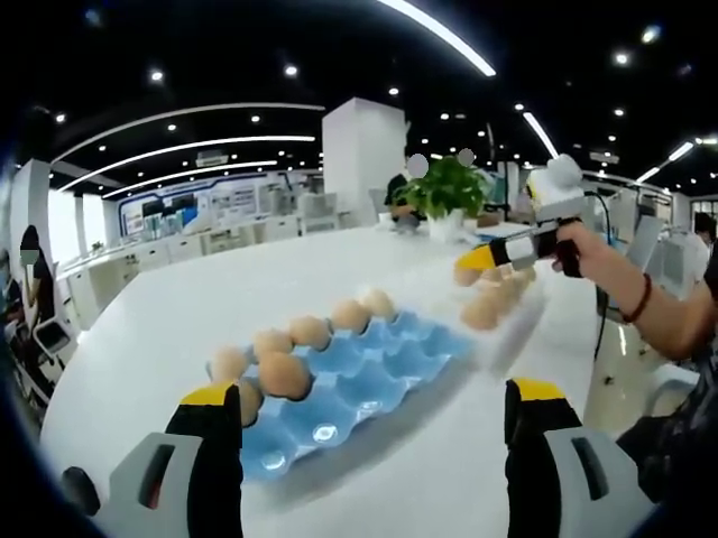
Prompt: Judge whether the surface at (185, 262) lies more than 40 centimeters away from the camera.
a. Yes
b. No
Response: a. Yes

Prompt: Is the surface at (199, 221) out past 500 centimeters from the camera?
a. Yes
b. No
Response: b. No

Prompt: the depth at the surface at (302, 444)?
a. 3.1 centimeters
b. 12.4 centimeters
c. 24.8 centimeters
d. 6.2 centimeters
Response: b. 12.4 centimeters

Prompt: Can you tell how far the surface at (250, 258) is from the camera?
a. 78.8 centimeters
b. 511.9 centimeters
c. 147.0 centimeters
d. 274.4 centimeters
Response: a. 78.8 centimeters

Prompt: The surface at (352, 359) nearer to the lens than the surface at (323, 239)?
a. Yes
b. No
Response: a. Yes

